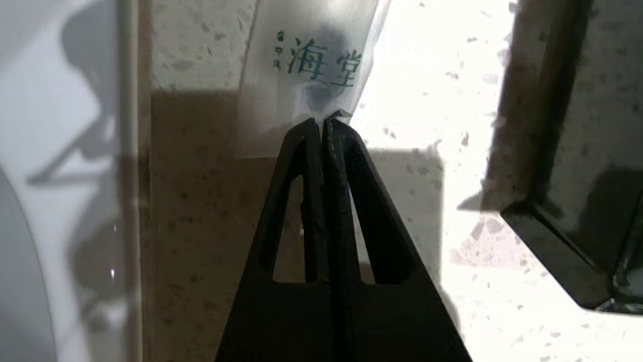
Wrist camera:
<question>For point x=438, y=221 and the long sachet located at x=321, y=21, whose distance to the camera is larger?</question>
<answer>It would be point x=438, y=221.</answer>
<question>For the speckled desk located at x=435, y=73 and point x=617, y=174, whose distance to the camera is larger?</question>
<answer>It would be the speckled desk located at x=435, y=73.</answer>
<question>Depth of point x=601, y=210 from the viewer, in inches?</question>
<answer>Depth: 4.2 in.</answer>
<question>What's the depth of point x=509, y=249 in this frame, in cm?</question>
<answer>Around 15.2 cm.</answer>
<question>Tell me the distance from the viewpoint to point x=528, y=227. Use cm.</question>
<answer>That's 13.4 cm.</answer>
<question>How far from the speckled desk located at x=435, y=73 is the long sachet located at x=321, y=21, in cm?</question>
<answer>Best guess: 3.5 cm.</answer>
